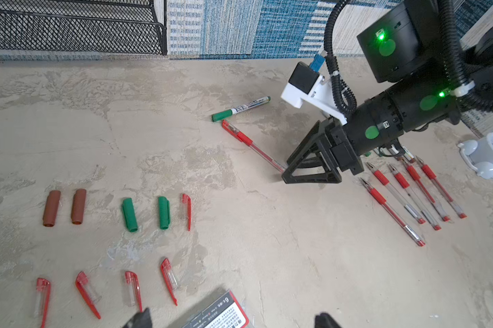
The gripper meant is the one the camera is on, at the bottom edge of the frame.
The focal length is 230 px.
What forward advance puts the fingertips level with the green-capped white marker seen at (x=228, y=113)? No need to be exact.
38 centimeters.
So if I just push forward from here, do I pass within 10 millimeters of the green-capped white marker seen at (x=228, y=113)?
No.
